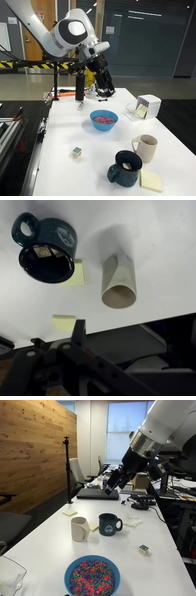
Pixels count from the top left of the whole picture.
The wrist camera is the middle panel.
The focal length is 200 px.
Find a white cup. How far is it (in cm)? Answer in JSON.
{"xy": [119, 279], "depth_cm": 40.6}
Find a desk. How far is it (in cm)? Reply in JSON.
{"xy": [186, 267], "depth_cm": 49.5}
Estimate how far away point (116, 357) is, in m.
1.42
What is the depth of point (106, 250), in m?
0.46
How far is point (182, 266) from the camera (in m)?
0.49
